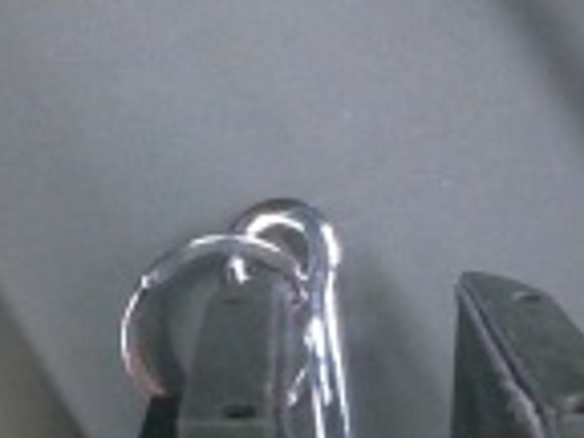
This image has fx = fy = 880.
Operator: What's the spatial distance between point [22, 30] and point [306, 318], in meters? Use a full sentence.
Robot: The direct distance between point [22, 30] and point [306, 318] works out to 0.061 m.
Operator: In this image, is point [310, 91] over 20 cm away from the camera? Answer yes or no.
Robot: no
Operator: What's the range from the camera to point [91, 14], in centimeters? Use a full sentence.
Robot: The depth of point [91, 14] is 13.7 cm.
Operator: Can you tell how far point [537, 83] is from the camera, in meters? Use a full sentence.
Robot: Point [537, 83] lies at roughly 0.138 m from the camera.
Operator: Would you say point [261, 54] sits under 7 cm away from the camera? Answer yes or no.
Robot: no
